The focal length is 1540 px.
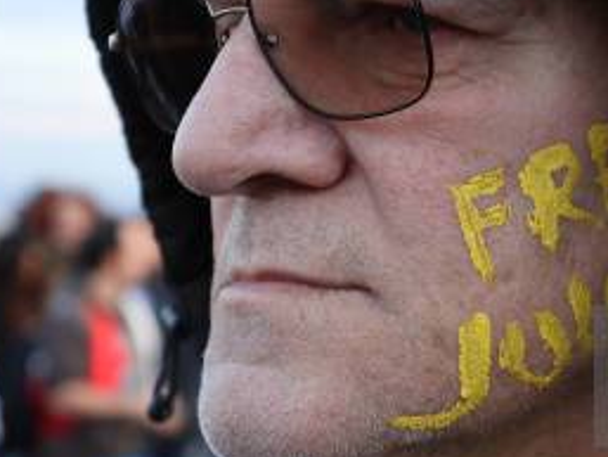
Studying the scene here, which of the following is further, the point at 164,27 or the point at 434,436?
the point at 164,27

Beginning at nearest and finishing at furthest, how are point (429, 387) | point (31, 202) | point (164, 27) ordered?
point (429, 387), point (164, 27), point (31, 202)

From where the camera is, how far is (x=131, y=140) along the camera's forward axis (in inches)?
86.0

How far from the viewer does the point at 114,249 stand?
700 cm

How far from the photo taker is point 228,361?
5.49 feet

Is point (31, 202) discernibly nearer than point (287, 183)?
No

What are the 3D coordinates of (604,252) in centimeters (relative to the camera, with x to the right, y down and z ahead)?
(32, 3, 164)

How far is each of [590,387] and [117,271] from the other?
5518mm

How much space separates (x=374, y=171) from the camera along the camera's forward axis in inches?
63.6

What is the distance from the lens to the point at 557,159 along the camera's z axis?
5.25ft

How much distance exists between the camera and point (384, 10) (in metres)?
1.63

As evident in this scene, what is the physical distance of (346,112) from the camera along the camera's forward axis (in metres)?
1.62

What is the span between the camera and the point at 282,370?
162cm

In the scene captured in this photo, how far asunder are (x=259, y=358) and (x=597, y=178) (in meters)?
0.41

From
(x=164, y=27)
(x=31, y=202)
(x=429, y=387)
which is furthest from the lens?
(x=31, y=202)

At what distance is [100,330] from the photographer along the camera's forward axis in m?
6.97

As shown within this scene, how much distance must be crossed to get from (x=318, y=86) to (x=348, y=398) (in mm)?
332

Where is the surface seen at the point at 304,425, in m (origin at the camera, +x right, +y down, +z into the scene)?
(0.00, 0.20, 1.59)

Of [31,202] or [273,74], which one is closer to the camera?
[273,74]

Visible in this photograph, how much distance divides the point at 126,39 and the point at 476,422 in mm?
702

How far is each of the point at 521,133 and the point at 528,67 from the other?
0.07 metres

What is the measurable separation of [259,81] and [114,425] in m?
5.39

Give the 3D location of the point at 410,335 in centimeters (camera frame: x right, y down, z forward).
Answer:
(11, 11, 159)
